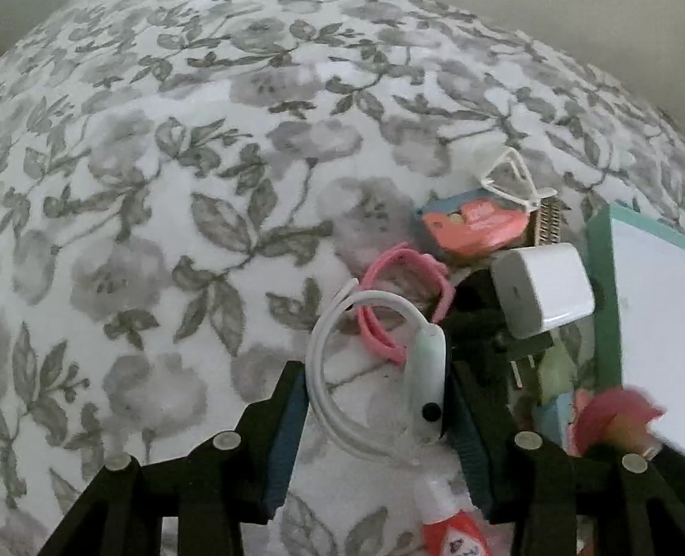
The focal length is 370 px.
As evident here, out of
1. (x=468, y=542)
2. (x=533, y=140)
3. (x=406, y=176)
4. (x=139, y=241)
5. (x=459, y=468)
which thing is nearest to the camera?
(x=468, y=542)

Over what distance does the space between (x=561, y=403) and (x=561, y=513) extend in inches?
5.26

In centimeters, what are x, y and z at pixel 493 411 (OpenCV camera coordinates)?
(3.9, 3.5, 8.7)

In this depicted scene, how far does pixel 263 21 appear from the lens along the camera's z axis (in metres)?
0.332

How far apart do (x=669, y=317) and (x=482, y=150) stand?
206 millimetres

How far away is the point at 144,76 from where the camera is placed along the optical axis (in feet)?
0.932

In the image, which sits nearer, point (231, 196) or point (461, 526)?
point (461, 526)

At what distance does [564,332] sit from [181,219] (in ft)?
0.833

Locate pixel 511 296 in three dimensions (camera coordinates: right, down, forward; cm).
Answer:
(8.2, 0.9, 16.8)

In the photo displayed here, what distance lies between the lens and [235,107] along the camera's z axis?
0.255 metres

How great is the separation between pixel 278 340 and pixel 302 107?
0.182 meters

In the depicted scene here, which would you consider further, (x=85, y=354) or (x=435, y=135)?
(x=435, y=135)

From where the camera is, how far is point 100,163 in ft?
0.774

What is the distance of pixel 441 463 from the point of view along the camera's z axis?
17.0 centimetres

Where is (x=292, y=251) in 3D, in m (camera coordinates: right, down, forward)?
(-0.029, -0.015, 0.214)

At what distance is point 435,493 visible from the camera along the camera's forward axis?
162mm

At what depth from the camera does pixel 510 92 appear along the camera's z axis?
0.979 ft

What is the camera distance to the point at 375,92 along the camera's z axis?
281 mm

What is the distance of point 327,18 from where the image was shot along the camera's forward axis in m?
0.338

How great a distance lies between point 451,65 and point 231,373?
0.330 meters

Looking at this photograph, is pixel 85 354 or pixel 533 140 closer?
pixel 85 354

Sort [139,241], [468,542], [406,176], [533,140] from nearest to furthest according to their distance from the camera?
[468,542] < [139,241] < [406,176] < [533,140]

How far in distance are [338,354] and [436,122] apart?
0.645 feet
